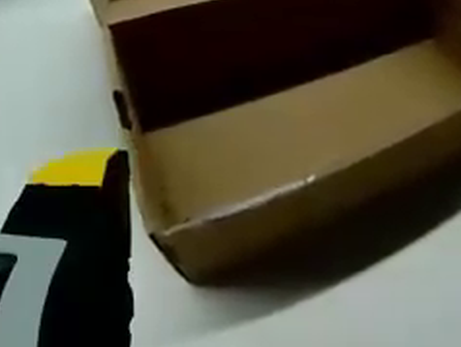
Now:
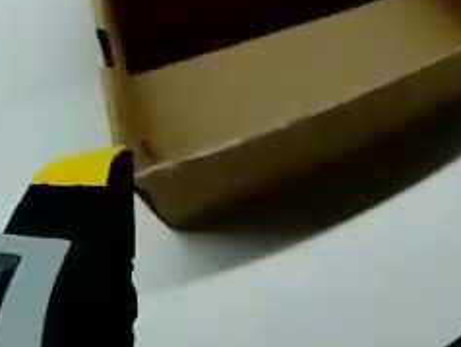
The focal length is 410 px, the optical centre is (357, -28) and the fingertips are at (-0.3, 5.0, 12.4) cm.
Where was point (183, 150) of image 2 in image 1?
[201, 210]
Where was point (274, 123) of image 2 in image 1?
[292, 182]
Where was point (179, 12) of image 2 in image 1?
[190, 72]
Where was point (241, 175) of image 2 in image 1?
[258, 232]
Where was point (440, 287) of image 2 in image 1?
[451, 332]
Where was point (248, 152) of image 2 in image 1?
[266, 210]
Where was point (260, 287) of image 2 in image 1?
[275, 339]
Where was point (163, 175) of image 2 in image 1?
[186, 233]
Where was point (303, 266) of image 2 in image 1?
[316, 317]
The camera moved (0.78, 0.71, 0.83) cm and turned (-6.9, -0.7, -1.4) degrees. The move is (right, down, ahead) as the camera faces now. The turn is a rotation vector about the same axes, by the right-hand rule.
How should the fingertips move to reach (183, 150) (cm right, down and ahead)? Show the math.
Same point in image 1: (201, 210)
Lens distortion: too large to triangulate
Depth by eye ≈ 23.2 cm
Right of the camera ≈ -11.4 cm
Down from the camera ≈ 11.6 cm
From the fingertips = (right, down, depth) - fingertips = (-11.4, 11.6, 23.2) - (-0.3, 5.0, 12.4) = (-11.1, 6.6, 10.8) cm
Would closing now pinch that exact spot? no
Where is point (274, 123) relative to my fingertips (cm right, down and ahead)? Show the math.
Same point in image 1: (292, 182)
Lens distortion: too large to triangulate
Depth by eye ≈ 26.0 cm
Right of the camera ≈ -5.6 cm
Down from the camera ≈ 10.2 cm
From the fingertips = (right, down, depth) - fingertips = (-5.6, 10.2, 26.0) - (-0.3, 5.0, 12.4) = (-5.3, 5.2, 13.6) cm
Would closing now pinch that exact spot? no
